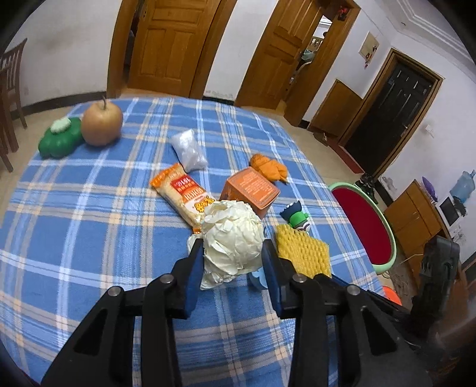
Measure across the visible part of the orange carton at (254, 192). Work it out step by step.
Real size ≈ 5.3 cm
Edges: (227, 179), (273, 201)
Size in the image = √((273 − 227)² + (201 − 179)²) = 51 px
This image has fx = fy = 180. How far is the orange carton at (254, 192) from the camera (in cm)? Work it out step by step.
Distance from the camera = focal length × real size / size in the image = 180 × 5.3 / 51 = 18.7 cm
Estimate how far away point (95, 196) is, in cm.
16.4
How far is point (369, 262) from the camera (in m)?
0.242
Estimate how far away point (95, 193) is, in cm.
16.6
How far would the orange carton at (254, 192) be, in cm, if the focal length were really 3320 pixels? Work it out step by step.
Distance from the camera = focal length × real size / size in the image = 3320 × 5.3 / 51 = 345.0 cm
